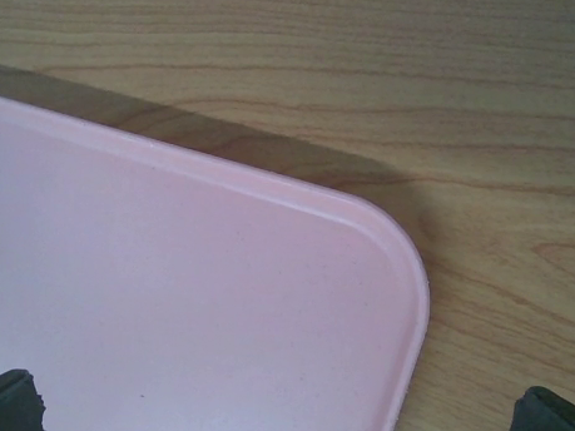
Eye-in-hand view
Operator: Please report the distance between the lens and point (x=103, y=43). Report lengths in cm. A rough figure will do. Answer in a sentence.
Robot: Its depth is about 21 centimeters.
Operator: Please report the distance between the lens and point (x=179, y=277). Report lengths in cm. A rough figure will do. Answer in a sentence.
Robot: Its depth is about 19 centimeters.
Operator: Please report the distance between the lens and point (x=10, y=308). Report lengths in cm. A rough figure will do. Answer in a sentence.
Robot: Its depth is about 21 centimeters.
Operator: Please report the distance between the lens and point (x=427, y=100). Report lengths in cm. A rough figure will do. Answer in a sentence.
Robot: Its depth is about 16 centimeters.
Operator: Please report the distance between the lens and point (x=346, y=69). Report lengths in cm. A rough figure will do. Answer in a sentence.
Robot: Its depth is about 17 centimeters.
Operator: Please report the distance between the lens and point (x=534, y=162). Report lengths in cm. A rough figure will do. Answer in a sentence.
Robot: Its depth is about 15 centimeters.
